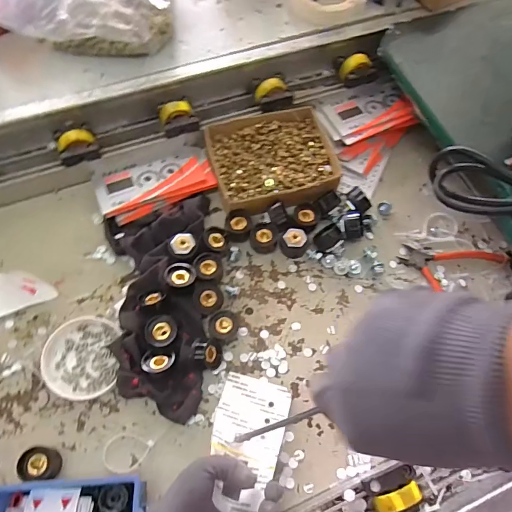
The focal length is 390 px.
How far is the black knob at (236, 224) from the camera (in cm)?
53.3
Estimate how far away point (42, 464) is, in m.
0.402
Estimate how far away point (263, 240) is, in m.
0.512
